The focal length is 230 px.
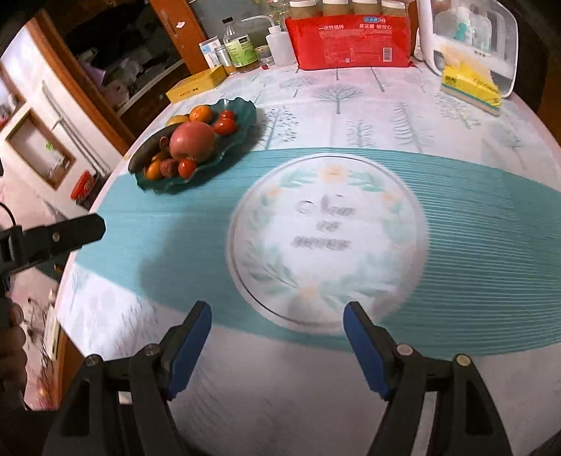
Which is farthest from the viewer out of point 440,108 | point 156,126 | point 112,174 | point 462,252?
point 156,126

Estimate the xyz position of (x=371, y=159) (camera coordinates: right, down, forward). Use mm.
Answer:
(108, -84, 244)

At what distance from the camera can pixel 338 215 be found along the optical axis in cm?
21.5

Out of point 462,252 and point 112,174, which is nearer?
point 462,252

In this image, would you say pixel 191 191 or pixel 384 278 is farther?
pixel 191 191

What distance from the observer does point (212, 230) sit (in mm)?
248

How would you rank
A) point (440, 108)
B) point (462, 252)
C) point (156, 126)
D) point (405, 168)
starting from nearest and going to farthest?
point (462, 252) < point (405, 168) < point (440, 108) < point (156, 126)

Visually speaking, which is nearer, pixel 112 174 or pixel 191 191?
pixel 191 191

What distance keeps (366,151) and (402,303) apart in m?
0.183

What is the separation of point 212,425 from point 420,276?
0.754 feet

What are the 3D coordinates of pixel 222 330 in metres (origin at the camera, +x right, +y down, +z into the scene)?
(-0.053, 0.093, 0.184)

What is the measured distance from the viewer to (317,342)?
0.159 meters

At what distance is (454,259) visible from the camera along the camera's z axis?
0.159 m

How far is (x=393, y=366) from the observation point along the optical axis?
0.205 ft

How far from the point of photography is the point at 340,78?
38.9 centimetres

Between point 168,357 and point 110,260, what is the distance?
31.7cm

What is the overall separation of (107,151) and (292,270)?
5.016ft

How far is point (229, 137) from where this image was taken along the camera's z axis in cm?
33.7

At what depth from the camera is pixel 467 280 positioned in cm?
14.5

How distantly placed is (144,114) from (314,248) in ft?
5.203

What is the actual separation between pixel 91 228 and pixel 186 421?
190 millimetres

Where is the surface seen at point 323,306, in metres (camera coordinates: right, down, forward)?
(0.036, 0.065, 0.174)

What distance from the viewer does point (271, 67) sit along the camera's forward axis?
0.525 meters
